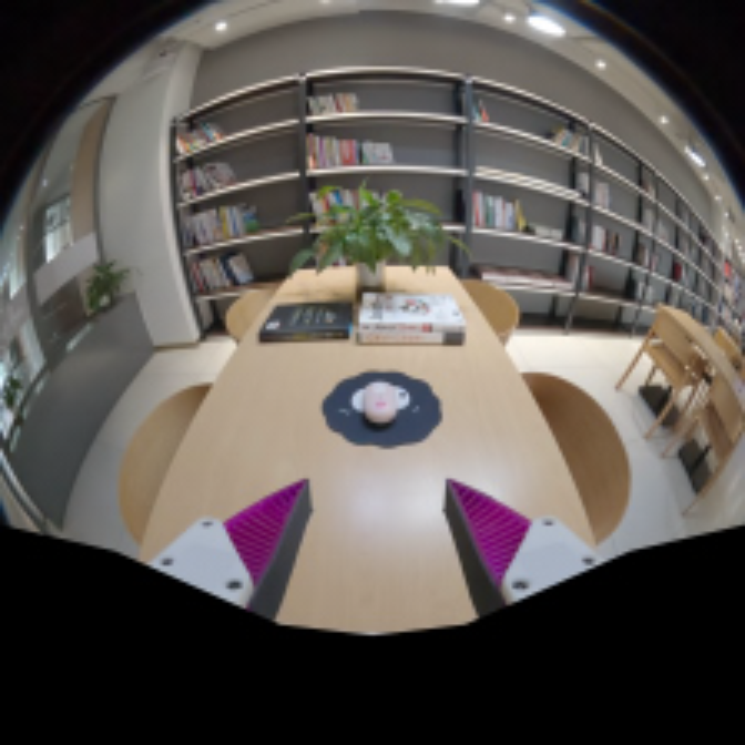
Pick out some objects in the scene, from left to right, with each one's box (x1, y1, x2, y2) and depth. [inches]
1. wooden chair: [120, 386, 210, 542]; 19.7 in
2. wooden table: [140, 266, 595, 632]; 12.6 in
3. wooden chair: [226, 289, 276, 343]; 41.1 in
4. white book: [229, 253, 253, 286]; 82.6 in
5. black book: [259, 303, 353, 343]; 30.4 in
6. green potted plant: [286, 183, 469, 289]; 27.6 in
7. black scalloped placemat: [323, 372, 442, 449]; 20.6 in
8. white book: [359, 293, 466, 333]; 29.6 in
9. pink round object: [363, 382, 396, 426]; 20.0 in
10. wooden chair: [462, 279, 519, 346]; 41.2 in
11. wooden chair: [522, 372, 632, 542]; 21.8 in

